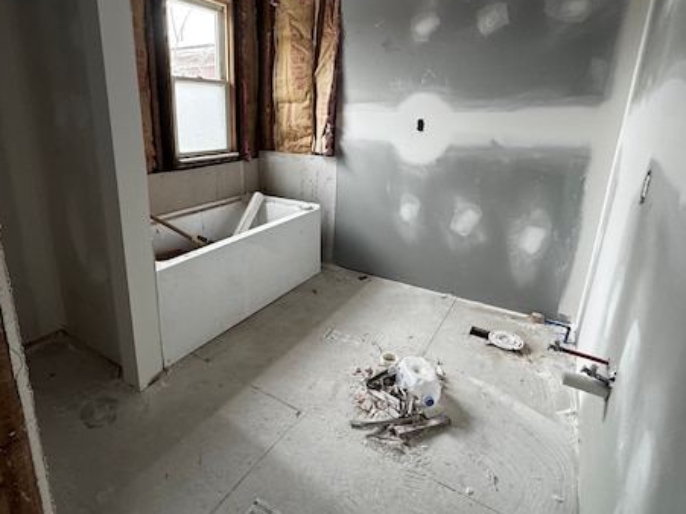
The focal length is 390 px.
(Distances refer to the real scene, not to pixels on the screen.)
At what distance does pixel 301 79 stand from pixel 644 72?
2.19 m

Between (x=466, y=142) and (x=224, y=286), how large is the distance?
1882 mm

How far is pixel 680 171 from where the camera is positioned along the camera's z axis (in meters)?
1.08

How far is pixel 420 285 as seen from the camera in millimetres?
3180

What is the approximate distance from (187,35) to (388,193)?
2010 mm

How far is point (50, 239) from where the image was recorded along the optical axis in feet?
6.72

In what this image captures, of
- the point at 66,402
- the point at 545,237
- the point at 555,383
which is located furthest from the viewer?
the point at 545,237

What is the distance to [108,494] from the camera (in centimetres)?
142

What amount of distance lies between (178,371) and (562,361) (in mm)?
2168

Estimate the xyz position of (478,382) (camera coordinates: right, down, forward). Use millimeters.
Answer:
(690, 644, 2198)

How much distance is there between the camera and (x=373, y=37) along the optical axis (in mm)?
2721

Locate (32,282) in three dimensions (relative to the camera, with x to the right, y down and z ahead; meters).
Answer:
(-1.80, 0.14, 2.06)

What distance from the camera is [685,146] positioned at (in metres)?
1.07

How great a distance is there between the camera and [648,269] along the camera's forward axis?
1.23 meters

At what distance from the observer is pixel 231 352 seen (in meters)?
2.24

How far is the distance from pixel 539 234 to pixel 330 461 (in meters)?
1.96

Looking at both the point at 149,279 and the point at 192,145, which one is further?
the point at 192,145

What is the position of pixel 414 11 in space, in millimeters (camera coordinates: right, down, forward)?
(471, -1674, 2549)

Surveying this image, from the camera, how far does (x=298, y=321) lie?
8.56ft

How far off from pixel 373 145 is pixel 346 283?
44.3 inches

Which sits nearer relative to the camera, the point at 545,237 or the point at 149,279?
the point at 149,279

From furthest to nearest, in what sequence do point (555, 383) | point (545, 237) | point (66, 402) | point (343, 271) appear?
point (343, 271) → point (545, 237) → point (555, 383) → point (66, 402)

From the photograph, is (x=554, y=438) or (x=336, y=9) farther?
(x=336, y=9)
